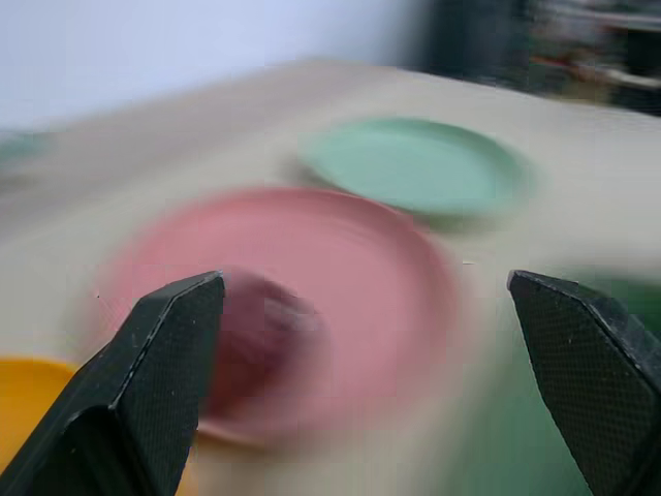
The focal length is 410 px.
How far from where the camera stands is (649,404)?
0.06 meters

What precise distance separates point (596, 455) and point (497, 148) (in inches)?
14.62

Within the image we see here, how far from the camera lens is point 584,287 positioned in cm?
8.1

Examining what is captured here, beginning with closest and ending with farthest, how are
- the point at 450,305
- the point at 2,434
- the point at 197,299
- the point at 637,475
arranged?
the point at 637,475
the point at 197,299
the point at 2,434
the point at 450,305

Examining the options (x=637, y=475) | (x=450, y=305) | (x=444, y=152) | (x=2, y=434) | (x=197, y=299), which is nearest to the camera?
(x=637, y=475)

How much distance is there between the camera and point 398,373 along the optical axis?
201 millimetres

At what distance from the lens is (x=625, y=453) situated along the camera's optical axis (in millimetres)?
63

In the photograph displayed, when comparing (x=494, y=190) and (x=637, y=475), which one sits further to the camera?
(x=494, y=190)

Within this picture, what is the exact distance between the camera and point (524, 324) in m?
0.10

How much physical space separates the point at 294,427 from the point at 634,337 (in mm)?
138

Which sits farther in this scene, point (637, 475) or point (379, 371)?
point (379, 371)

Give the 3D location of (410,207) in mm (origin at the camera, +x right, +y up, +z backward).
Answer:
(59, 31, -300)

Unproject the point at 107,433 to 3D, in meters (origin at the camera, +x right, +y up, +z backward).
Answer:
(-0.032, -0.026, -0.057)

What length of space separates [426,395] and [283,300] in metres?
0.08

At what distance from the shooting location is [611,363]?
0.214 ft

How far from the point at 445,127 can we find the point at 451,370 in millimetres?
314

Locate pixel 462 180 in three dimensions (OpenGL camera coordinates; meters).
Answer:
(0.121, 0.064, -0.373)

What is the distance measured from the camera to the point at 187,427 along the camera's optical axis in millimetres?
76

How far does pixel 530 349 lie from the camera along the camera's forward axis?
0.09 m

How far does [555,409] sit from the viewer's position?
0.08 meters

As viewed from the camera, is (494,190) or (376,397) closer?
(376,397)
